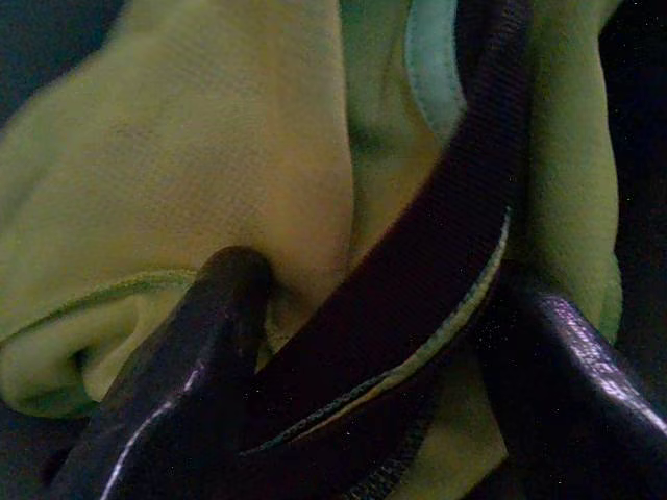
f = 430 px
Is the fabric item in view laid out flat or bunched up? Bunched up
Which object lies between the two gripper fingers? A dark band of the yellow-green fabric item lies between the two gripper fingers.
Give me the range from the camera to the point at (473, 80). About 7 centimetres from the camera.
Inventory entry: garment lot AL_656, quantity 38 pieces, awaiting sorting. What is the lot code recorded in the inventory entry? AL_656
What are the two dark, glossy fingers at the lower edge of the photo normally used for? They are normally used for gripping and holding objects.
